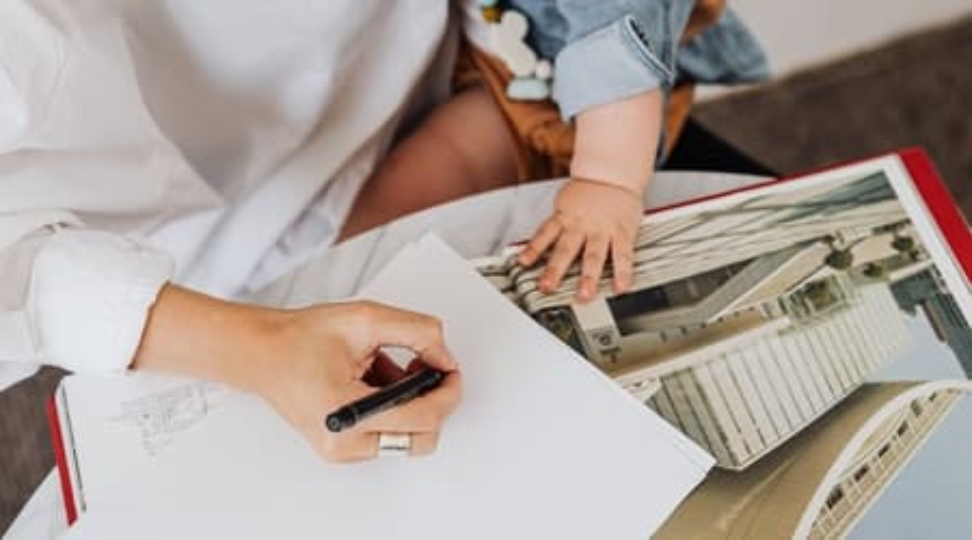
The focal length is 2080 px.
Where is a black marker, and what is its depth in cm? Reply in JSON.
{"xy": [383, 398], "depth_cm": 118.9}
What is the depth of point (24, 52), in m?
1.224
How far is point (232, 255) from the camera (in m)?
1.515
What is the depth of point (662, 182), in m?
1.459
